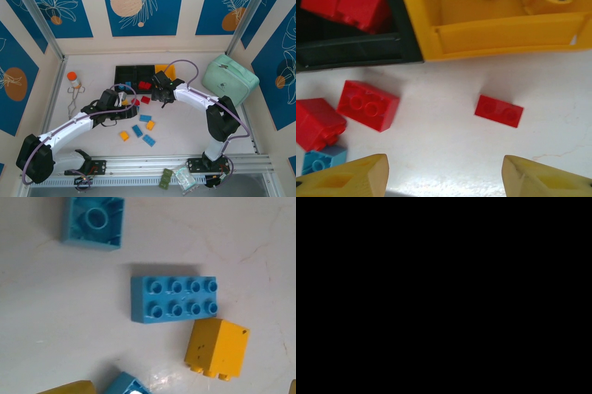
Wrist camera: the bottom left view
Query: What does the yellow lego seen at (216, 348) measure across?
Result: 43 millimeters
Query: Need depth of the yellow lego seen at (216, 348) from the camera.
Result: 210 millimeters
